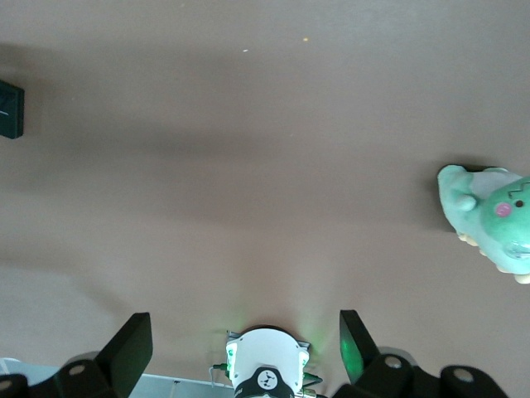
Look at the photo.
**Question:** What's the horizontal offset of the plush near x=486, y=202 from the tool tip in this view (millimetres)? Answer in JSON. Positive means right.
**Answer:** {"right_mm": 291}

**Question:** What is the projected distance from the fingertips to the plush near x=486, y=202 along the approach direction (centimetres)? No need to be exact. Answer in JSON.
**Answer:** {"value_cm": 24}

